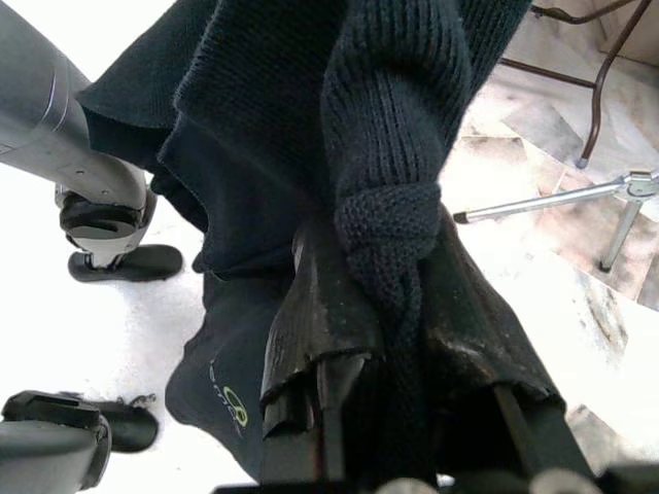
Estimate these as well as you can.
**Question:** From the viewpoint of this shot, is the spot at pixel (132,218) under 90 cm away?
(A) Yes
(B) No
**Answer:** A

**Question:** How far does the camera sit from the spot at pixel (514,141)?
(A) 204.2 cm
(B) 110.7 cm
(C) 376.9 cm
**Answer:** B

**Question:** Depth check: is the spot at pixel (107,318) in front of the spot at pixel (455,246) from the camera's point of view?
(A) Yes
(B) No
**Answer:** B

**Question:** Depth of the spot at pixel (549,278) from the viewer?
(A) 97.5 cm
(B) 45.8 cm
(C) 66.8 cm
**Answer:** A

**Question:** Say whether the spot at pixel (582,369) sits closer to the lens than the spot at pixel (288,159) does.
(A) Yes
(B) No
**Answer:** B

